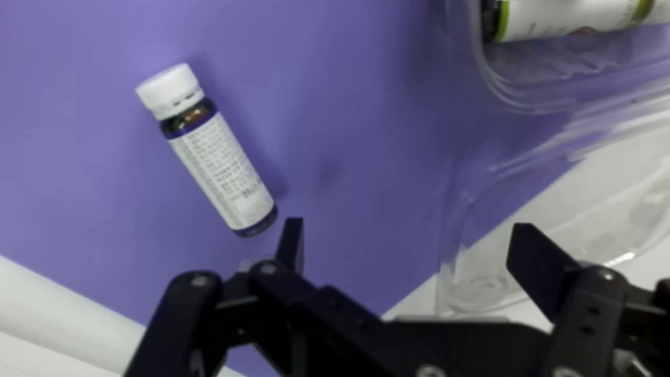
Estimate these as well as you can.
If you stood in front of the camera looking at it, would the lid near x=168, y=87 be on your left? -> no
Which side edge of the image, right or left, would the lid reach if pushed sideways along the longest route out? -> right
